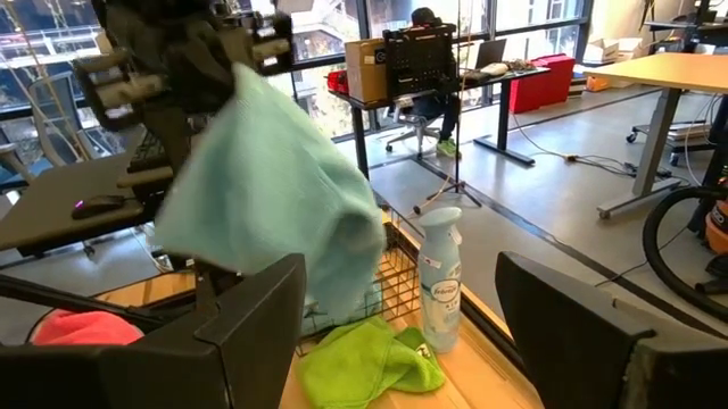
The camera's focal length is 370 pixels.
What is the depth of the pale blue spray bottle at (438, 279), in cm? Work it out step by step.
Real size ≈ 5.8 cm
Edges: (418, 279), (460, 279)
Size in the image = 460 − 418 = 42 px
Distance from the camera = focal length × real size / size in the image = 370 × 5.8 / 42 = 51.1 cm
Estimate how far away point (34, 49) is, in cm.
274.7
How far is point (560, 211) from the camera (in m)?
2.525
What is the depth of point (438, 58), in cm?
241.7
